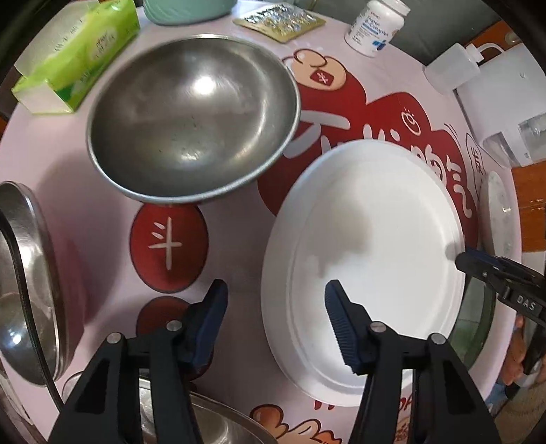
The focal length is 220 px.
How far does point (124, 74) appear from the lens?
0.08 metres

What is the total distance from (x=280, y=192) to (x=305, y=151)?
40mm

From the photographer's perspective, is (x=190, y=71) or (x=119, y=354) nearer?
(x=119, y=354)

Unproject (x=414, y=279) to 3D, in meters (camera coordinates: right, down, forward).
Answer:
(0.134, 0.053, 0.166)

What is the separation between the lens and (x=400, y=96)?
0.666 ft

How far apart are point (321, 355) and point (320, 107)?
0.666ft

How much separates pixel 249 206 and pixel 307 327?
9.2 centimetres

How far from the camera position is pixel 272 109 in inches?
4.03

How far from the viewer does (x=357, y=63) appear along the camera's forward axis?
0.635ft

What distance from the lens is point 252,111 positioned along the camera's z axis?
4.24 inches

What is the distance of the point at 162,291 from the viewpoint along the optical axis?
12.1 centimetres

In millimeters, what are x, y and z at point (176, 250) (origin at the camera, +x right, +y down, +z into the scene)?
(-61, 18, 127)

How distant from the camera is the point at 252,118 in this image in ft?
0.35

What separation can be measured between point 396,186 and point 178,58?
0.635 ft

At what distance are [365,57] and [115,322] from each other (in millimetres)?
379

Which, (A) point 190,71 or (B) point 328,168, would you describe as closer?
(A) point 190,71

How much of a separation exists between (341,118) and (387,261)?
0.13m

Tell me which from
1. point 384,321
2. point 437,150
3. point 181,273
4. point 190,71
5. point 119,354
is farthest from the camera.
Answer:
point 437,150

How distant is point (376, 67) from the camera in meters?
0.20

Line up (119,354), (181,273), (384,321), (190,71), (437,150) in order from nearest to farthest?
(119,354)
(190,71)
(181,273)
(384,321)
(437,150)

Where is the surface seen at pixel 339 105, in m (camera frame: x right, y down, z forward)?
(0.061, -0.108, 0.173)

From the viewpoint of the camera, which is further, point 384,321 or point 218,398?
point 384,321

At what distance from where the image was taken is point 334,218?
153 millimetres
